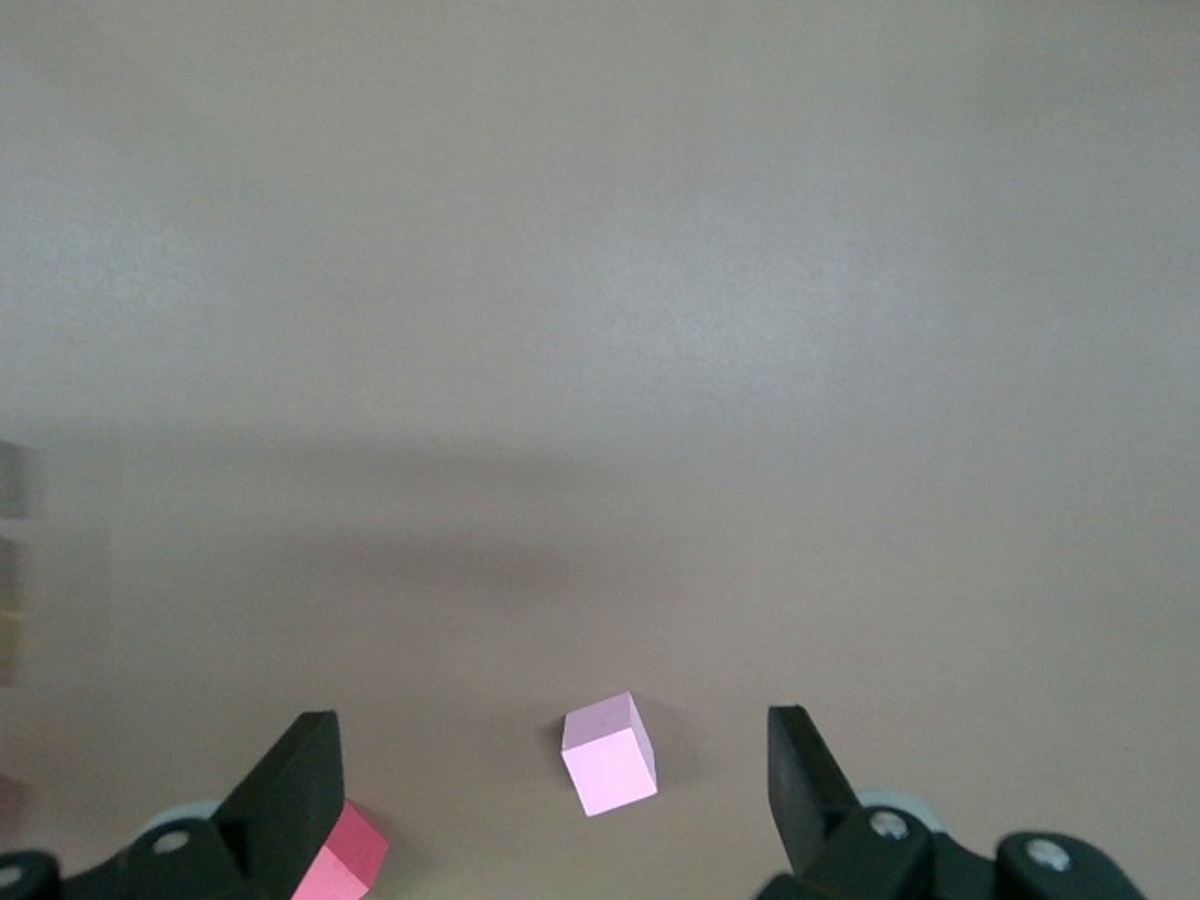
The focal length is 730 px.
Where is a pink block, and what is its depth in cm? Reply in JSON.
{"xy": [606, 741], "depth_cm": 56.6}
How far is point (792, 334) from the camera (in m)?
0.590
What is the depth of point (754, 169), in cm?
57.5
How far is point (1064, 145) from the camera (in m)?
0.571
